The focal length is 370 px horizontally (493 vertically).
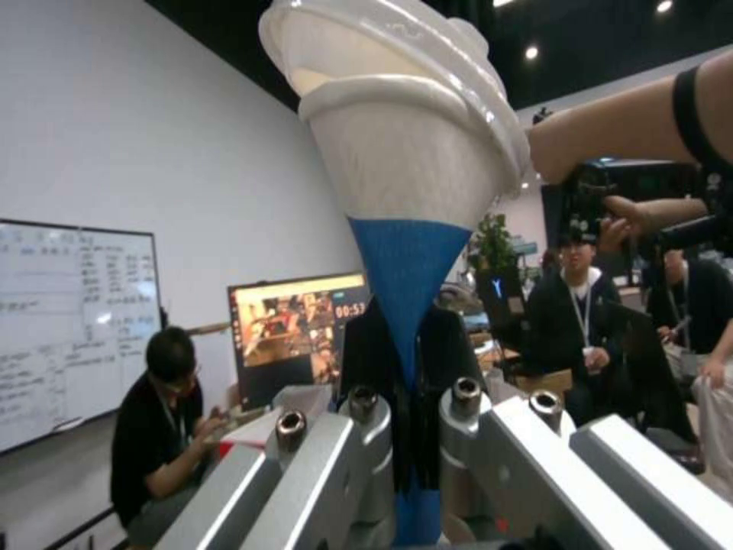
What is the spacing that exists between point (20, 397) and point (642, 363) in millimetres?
3016

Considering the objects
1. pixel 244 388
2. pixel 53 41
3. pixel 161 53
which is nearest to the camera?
pixel 244 388

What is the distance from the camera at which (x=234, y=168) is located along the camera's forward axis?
12.018 feet

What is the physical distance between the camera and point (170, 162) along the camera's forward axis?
299.2 cm

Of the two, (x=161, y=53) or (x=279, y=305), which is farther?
(x=161, y=53)

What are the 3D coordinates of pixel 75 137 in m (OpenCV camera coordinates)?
(-1.864, -0.687, 2.360)

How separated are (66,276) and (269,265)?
197.8 cm

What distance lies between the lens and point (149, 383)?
5.537 ft

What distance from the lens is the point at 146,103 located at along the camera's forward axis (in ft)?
9.363

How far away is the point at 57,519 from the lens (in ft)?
7.230

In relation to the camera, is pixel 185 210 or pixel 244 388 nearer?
pixel 244 388

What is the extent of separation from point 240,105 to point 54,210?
2.013m

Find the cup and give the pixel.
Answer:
(405, 176)

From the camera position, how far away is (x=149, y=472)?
1640mm

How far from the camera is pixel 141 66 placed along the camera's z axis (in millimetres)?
2835

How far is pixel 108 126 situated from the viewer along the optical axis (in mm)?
2558

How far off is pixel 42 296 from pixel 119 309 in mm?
449

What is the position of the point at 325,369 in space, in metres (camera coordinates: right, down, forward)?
(-0.158, 0.272, 1.487)
